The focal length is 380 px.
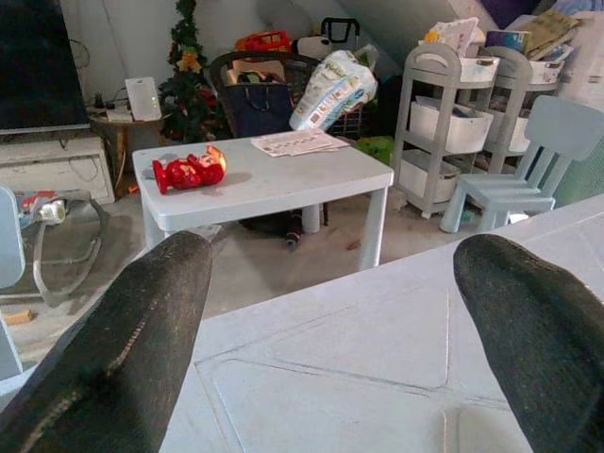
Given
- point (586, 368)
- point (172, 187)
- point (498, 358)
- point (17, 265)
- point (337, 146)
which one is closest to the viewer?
point (586, 368)

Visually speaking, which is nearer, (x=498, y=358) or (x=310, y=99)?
(x=498, y=358)

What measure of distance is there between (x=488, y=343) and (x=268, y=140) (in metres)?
1.35

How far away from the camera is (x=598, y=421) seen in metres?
0.07

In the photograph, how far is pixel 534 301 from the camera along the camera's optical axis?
0.07 meters

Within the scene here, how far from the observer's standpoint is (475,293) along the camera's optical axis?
0.291 ft

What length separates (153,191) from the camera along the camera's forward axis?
3.288 feet

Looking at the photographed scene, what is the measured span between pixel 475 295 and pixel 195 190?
97.8 cm

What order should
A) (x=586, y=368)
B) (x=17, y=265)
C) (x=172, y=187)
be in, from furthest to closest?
(x=172, y=187) > (x=17, y=265) > (x=586, y=368)

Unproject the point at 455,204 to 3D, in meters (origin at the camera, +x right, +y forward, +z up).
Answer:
(0.677, 1.651, 0.086)

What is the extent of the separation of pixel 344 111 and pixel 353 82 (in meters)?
0.12

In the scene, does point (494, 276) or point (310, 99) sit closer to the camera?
point (494, 276)

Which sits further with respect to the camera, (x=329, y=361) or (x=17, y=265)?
(x=17, y=265)

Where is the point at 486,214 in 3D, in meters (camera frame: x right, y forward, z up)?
(0.712, 1.444, 0.036)

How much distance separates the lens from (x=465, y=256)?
0.10 meters

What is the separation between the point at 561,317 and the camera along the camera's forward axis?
0.07 meters

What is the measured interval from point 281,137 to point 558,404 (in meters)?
1.41

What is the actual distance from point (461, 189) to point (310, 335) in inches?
61.69

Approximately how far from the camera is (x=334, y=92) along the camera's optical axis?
153.9 cm

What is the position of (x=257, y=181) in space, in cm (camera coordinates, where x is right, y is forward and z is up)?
(-11.9, 106.9, 11.9)

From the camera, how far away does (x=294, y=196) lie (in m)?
1.01

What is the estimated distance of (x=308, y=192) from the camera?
40.52 inches

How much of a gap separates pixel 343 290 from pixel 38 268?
3.890 ft
